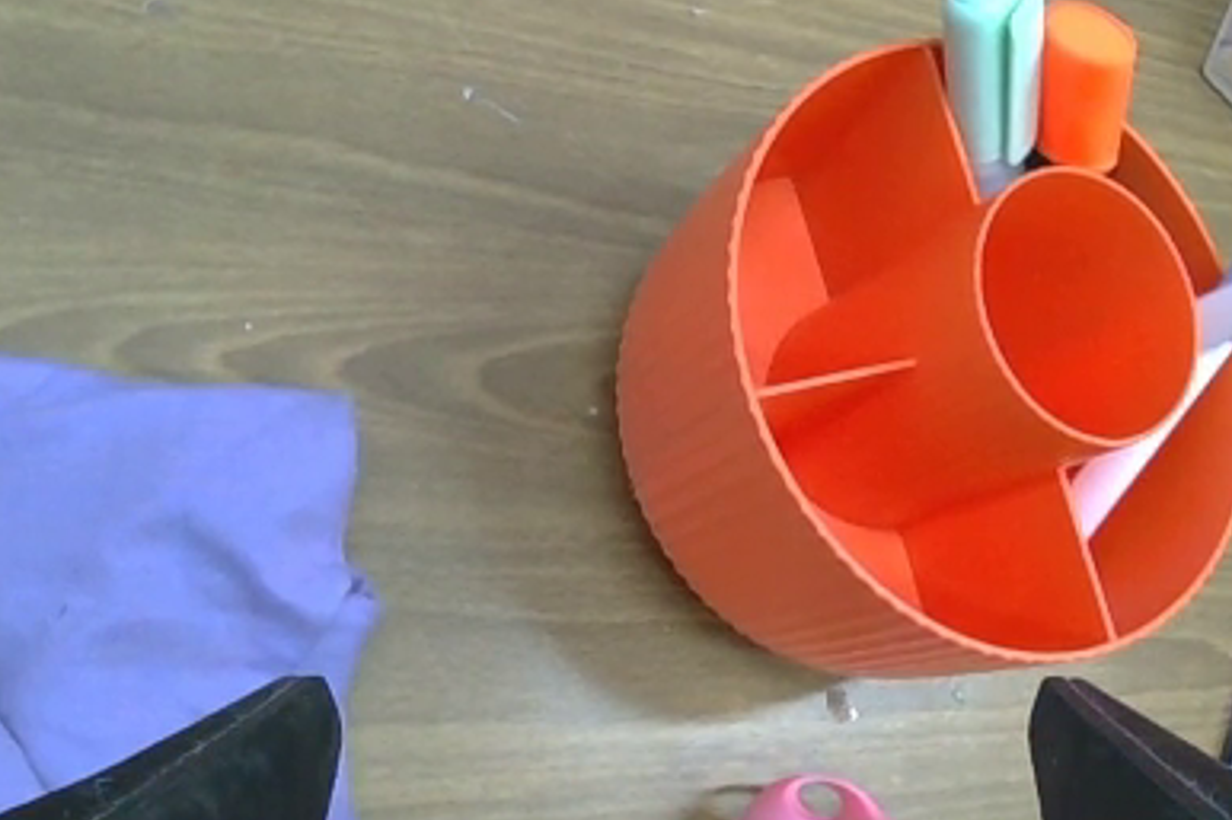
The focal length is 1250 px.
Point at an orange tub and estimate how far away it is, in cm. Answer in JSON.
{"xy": [856, 416], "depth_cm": 29.7}
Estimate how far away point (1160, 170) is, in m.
0.319
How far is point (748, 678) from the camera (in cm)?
35.0
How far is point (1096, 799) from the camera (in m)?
0.127
